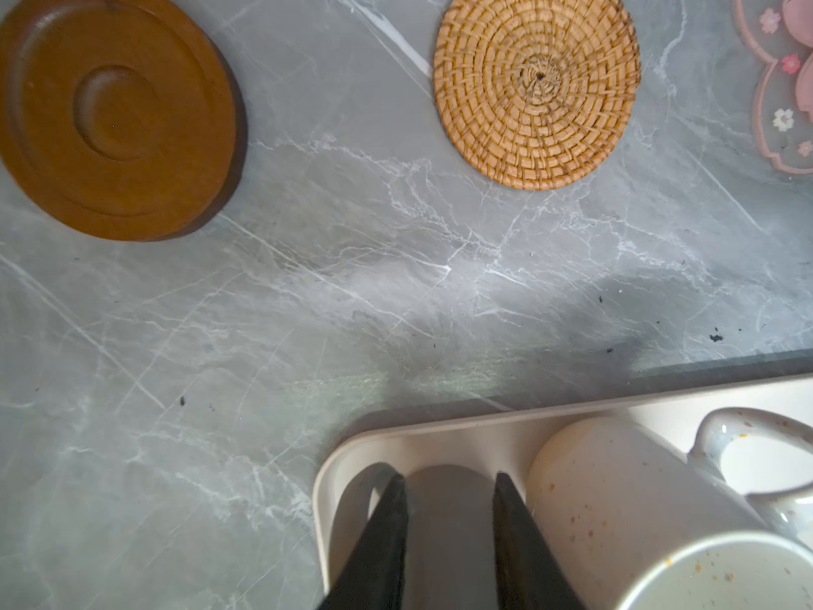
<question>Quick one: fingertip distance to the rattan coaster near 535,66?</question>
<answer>Approx. 186 millimetres.</answer>
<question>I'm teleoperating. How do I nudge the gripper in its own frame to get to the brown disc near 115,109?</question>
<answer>156 millimetres to the left, 91 millimetres up, 123 millimetres forward.</answer>
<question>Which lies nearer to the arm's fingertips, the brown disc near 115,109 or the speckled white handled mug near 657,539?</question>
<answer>The speckled white handled mug.</answer>
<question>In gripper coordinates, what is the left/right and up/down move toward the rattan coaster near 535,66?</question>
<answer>46 millimetres to the right, 109 millimetres up.</answer>
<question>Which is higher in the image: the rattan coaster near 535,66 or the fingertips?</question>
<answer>The rattan coaster near 535,66.</answer>
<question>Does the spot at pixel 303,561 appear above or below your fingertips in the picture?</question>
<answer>Below.</answer>
